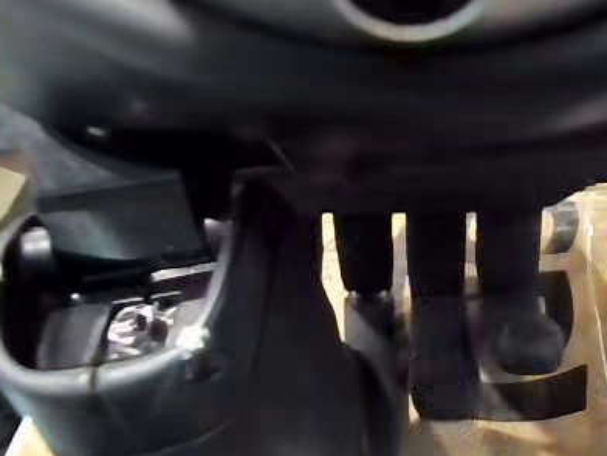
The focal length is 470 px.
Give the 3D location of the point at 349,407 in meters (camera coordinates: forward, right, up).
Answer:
(0.073, 0.007, -0.029)

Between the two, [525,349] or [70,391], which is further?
[525,349]

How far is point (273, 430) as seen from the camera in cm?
5.6

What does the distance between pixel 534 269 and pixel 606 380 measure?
49 mm

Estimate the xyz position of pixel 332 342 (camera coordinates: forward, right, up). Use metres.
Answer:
(0.072, 0.004, -0.018)

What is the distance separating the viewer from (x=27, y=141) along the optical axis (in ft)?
0.196

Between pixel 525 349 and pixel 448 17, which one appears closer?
pixel 448 17

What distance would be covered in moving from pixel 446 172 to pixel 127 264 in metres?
0.042

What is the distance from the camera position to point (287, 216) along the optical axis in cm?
6.7

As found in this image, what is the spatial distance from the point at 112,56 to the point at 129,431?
0.120 feet

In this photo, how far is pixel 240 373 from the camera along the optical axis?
0.052 meters

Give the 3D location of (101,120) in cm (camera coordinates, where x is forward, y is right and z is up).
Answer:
(5.7, -2.2, 1.1)

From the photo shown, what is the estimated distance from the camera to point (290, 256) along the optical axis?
0.066 meters

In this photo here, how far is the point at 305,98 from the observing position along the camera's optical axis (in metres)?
0.051

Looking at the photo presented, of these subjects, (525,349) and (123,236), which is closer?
(123,236)

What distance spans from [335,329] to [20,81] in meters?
0.050

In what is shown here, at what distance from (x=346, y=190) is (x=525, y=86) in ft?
0.089

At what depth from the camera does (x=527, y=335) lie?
9.2 centimetres

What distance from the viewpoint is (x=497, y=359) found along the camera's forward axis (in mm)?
93

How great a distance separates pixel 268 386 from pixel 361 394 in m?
0.038

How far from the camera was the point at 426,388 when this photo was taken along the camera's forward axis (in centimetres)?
9.7
